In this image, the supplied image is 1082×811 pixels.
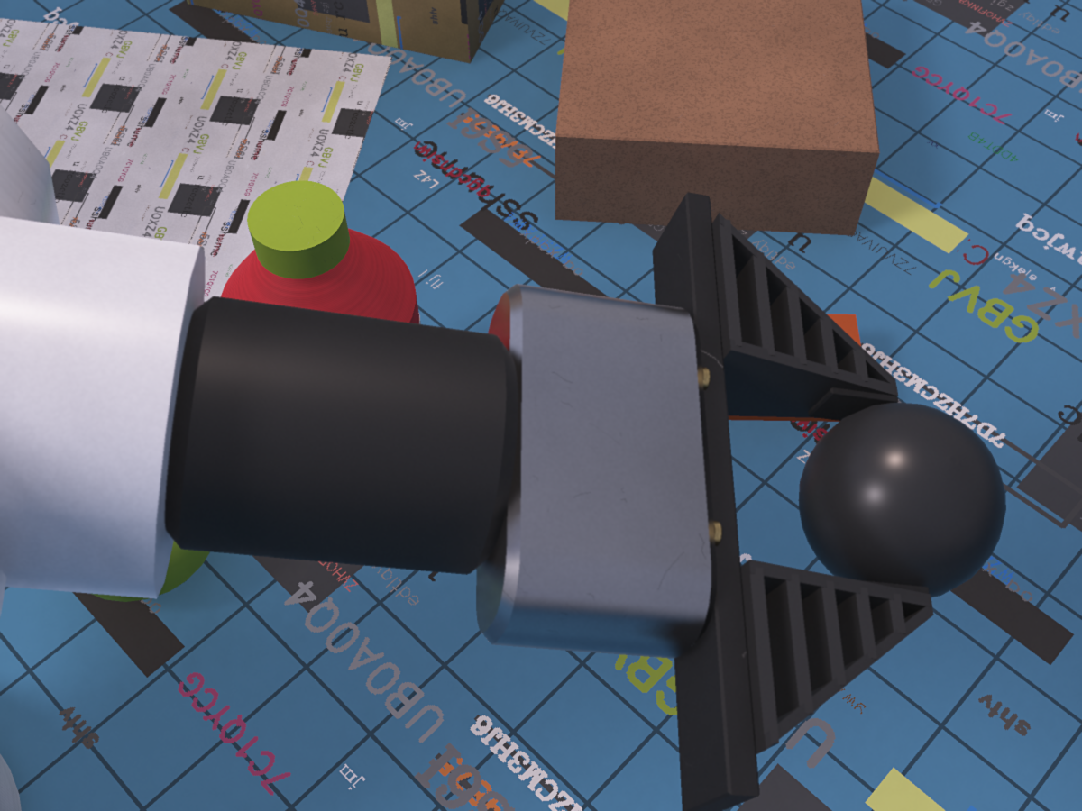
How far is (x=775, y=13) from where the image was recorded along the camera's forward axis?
0.552 metres

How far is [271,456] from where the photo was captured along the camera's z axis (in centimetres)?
20.1

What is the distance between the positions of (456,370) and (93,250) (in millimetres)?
66

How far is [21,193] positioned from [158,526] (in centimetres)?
7.3

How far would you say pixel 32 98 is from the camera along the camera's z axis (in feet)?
1.965

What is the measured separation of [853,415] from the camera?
0.828ft

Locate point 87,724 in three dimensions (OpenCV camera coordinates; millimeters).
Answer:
(-160, 112, 413)

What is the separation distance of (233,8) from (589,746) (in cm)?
44.2

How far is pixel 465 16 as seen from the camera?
58.8 centimetres

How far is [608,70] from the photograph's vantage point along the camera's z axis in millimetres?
529

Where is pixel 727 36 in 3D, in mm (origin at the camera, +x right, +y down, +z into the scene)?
(86, -171, 542)

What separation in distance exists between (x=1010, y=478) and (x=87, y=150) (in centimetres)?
45.2

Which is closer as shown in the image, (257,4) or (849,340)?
(849,340)

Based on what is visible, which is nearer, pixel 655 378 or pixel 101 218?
pixel 655 378

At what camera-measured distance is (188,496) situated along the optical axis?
201mm

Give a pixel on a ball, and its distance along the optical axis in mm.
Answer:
(903, 498), 234 mm

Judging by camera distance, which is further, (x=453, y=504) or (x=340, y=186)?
(x=340, y=186)

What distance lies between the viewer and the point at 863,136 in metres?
0.504
